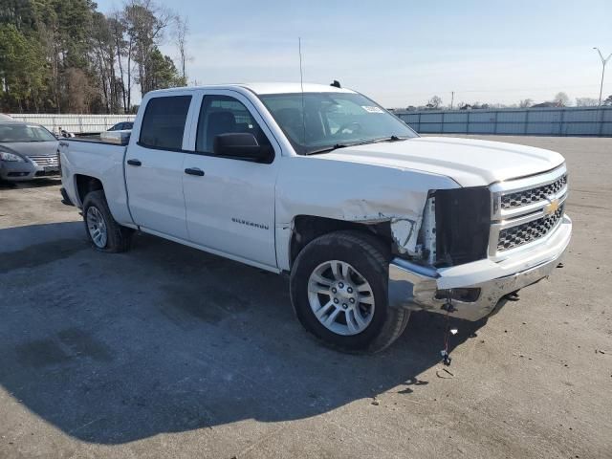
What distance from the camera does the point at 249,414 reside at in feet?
10.2

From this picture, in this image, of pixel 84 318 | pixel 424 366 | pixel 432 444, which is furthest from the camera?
pixel 84 318

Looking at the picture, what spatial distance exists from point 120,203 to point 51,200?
582 centimetres

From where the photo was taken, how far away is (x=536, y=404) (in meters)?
3.16

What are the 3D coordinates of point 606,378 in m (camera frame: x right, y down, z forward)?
(2.06, 1.02, 3.45)

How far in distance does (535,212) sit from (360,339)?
1554mm

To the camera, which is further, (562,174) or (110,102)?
(110,102)

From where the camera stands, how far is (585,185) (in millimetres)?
11555

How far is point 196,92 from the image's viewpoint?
4961 millimetres

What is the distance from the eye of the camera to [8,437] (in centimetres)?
293

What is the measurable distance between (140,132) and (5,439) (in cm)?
357

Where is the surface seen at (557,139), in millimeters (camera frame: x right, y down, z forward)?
(17084, -6127, 34062)

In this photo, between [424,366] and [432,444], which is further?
[424,366]

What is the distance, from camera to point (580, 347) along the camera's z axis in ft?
12.7

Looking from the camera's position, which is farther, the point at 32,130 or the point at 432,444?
the point at 32,130

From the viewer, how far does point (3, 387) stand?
11.3ft

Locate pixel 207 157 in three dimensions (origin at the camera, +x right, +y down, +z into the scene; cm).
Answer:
(-92, -67, 467)

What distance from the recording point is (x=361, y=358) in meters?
3.74

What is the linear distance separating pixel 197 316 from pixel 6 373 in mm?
1514

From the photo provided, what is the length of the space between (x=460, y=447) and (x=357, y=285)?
4.27 ft

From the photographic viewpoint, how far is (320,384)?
3.41 metres

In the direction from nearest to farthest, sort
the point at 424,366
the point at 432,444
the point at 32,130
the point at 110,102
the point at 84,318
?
the point at 432,444
the point at 424,366
the point at 84,318
the point at 32,130
the point at 110,102

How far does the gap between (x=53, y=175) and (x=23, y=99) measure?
151 feet
